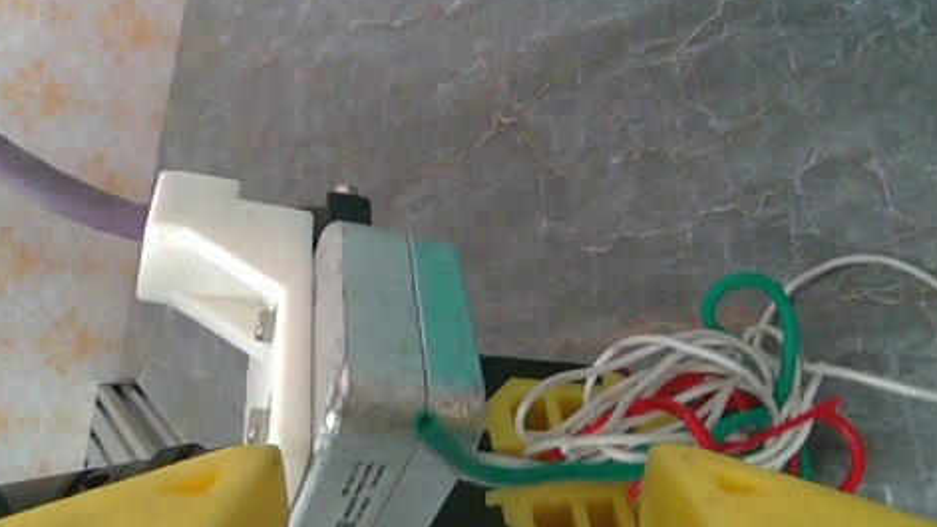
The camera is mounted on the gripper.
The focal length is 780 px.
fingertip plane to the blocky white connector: 0.04 meters
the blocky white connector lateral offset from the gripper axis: 0.04 meters left
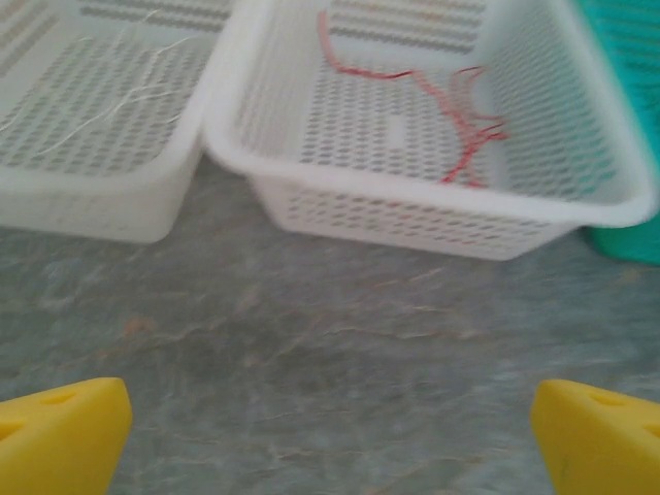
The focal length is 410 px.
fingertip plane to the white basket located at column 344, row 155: 0.30 meters
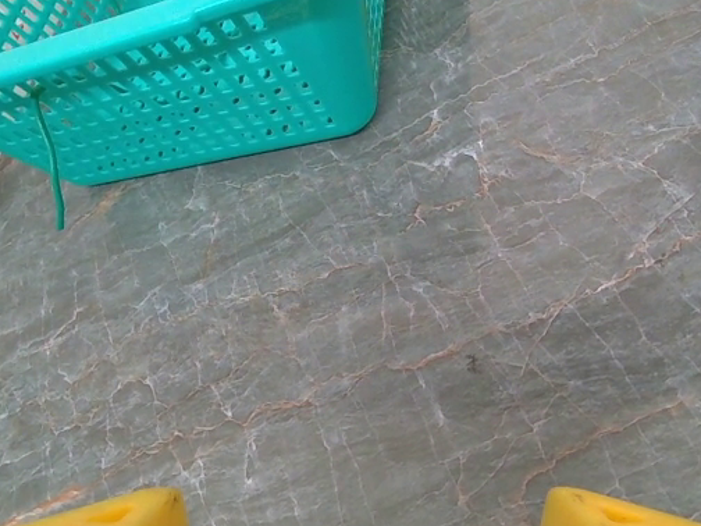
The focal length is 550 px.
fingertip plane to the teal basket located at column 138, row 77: 0.17 meters
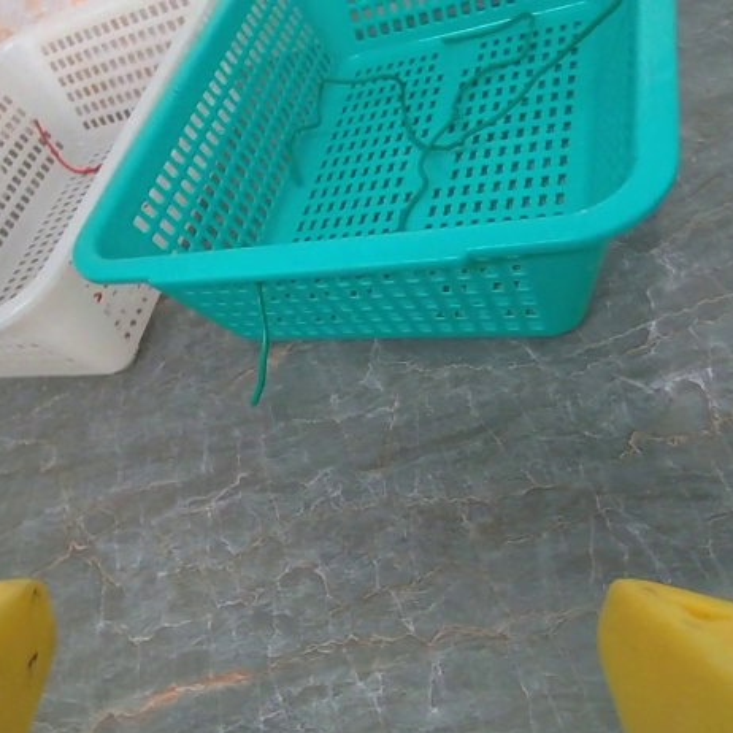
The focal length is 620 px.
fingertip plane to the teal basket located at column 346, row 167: 0.38 meters
